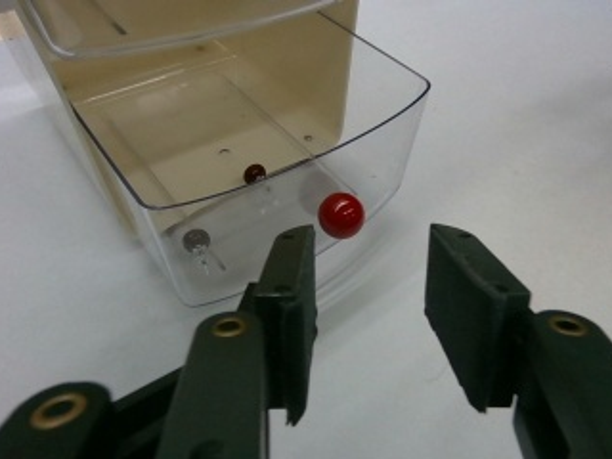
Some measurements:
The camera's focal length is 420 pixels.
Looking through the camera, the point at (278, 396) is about 77 mm away.
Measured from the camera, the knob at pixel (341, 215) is 150 mm away.
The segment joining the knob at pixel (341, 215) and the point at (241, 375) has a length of 96 mm.
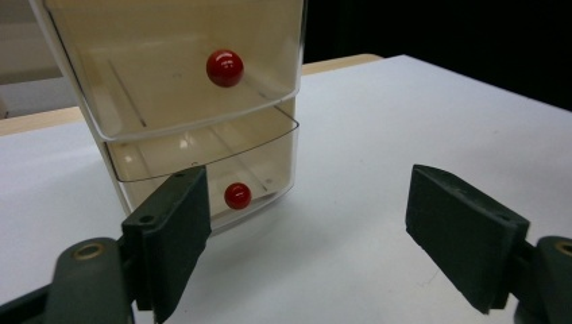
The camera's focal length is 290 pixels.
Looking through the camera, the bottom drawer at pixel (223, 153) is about 291 mm away.
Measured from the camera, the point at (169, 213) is 70 mm away.
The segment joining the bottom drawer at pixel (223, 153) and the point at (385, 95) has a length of 296 mm.
